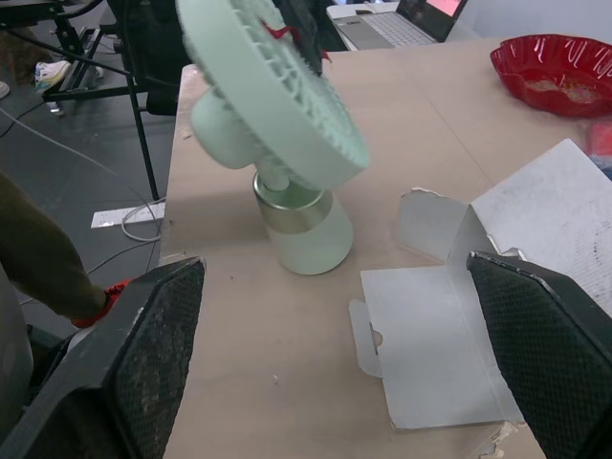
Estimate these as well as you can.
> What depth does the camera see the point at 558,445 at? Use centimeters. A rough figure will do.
7 cm
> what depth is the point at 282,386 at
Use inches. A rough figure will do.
11 in
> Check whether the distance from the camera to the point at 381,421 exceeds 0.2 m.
yes
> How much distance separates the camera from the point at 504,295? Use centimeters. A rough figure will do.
8 cm
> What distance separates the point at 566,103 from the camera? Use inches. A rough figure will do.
20 in
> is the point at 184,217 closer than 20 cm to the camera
no
